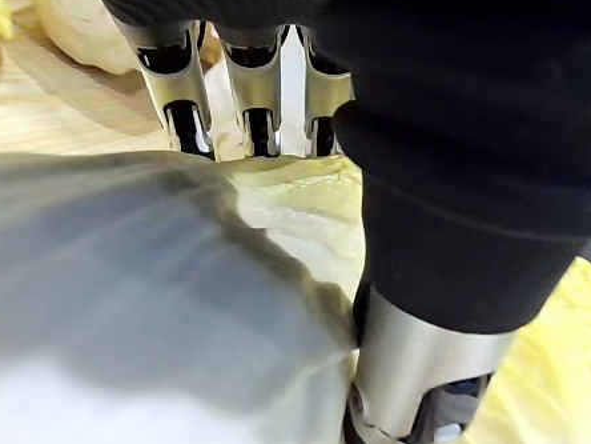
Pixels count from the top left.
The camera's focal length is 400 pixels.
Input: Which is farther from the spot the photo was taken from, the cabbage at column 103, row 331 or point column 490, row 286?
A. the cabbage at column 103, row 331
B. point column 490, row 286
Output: A. the cabbage at column 103, row 331
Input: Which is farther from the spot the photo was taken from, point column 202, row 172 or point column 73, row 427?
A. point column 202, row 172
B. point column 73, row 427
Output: A. point column 202, row 172
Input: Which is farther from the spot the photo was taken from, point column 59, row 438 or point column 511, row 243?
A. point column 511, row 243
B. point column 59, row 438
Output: B. point column 59, row 438
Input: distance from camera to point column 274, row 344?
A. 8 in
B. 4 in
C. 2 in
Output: B. 4 in
